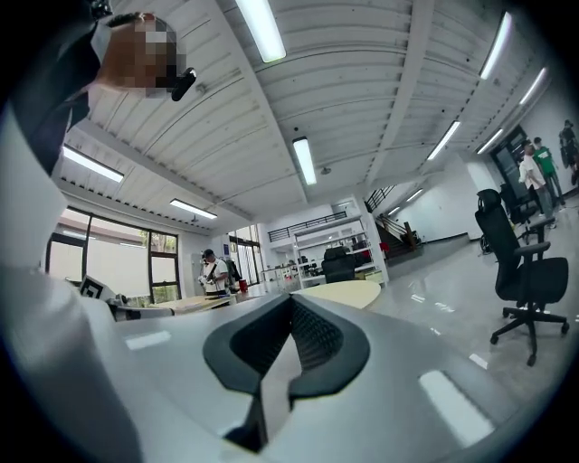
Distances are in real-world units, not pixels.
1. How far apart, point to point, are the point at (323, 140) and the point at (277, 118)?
0.89 meters.
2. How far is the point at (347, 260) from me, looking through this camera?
1.77 meters.
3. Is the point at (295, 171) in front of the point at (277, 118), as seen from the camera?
Nope.
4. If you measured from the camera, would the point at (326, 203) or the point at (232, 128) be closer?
The point at (232, 128).
